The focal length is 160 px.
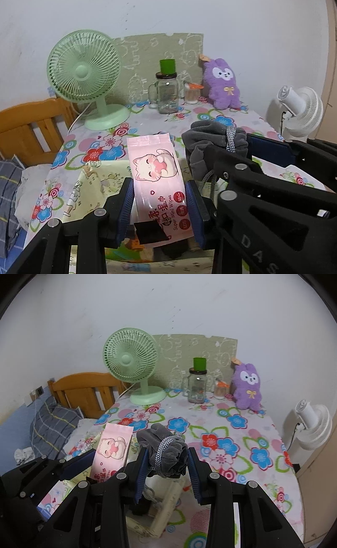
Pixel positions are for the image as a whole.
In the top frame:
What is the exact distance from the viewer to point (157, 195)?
0.373 ft

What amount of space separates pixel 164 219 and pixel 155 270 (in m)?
0.066

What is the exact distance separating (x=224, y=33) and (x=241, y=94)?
1.039 feet

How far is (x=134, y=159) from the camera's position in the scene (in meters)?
0.128

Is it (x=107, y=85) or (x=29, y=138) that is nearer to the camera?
(x=107, y=85)

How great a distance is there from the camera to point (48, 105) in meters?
0.542

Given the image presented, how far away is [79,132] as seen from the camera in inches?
19.52

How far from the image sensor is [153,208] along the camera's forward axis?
10.8cm

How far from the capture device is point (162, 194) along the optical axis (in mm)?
114

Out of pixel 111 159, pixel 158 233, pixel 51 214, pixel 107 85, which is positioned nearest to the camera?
pixel 158 233

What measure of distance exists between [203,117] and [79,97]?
1.304 ft

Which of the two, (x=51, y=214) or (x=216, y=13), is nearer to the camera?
(x=51, y=214)

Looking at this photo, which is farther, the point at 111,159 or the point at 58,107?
the point at 58,107

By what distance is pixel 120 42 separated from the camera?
517 millimetres

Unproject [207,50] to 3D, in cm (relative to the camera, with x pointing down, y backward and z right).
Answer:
(-36.3, -59.4, 16.7)

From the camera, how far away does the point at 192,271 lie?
10.9 cm

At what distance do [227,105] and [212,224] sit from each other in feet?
1.880

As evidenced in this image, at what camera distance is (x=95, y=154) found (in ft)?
1.308

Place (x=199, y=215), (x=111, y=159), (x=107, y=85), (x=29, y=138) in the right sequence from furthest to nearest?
1. (x=29, y=138)
2. (x=107, y=85)
3. (x=111, y=159)
4. (x=199, y=215)

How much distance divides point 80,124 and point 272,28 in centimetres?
100.9

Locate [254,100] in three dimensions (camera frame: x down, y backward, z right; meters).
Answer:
(-0.200, -0.767, 0.471)

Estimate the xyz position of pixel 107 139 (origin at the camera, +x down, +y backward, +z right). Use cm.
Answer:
(0.7, -45.3, -18.2)

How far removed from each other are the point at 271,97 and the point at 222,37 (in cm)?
46.5
